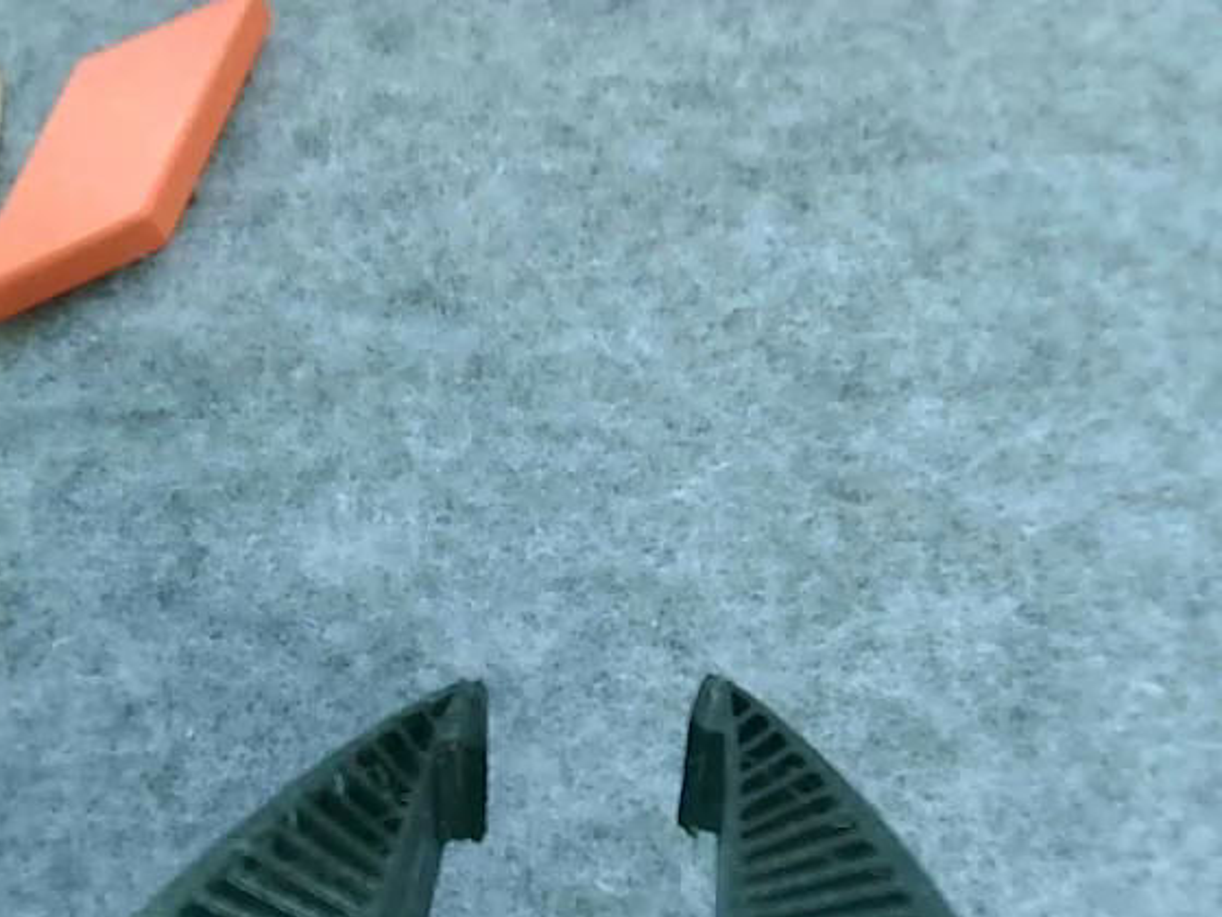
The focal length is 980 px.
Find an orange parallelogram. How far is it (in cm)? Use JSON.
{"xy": [121, 149], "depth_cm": 16.5}
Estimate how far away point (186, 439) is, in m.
0.160
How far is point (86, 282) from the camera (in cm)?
16.9
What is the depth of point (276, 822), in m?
0.095
